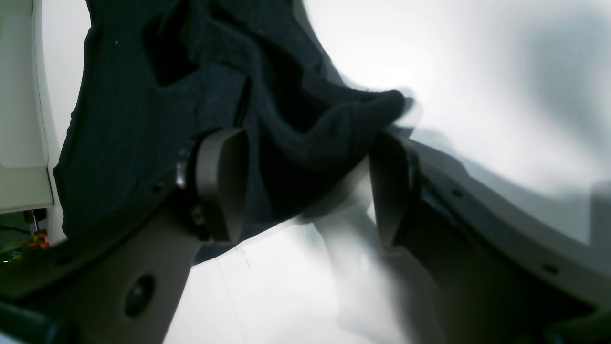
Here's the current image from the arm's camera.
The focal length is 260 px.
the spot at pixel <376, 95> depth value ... 9.8 centimeters.
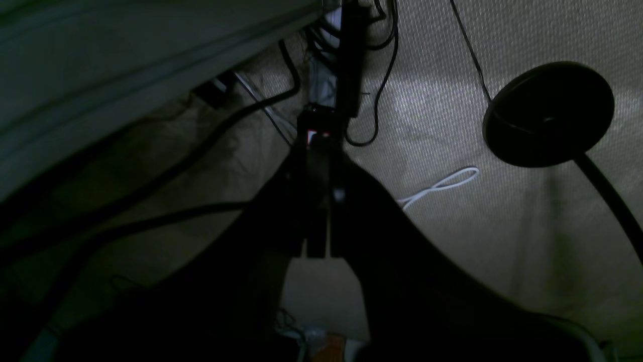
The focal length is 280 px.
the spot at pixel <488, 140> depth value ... 57.4 centimeters.
